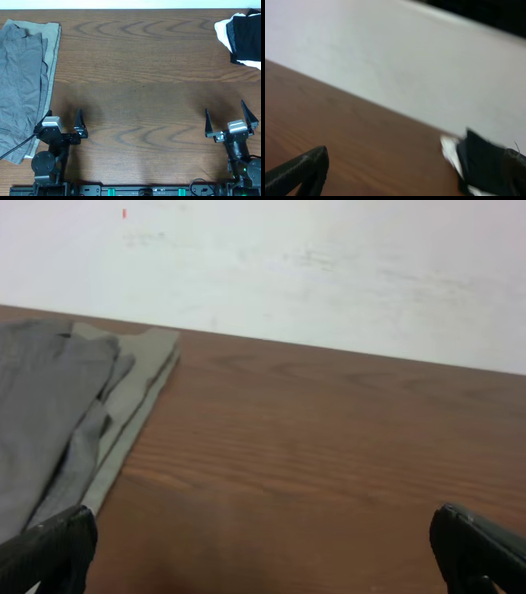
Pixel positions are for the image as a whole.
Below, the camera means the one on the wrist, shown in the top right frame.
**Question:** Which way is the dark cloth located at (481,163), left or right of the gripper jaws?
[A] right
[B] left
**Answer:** A

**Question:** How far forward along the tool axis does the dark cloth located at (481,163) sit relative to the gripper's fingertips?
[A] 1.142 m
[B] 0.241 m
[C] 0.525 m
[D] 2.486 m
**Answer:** B

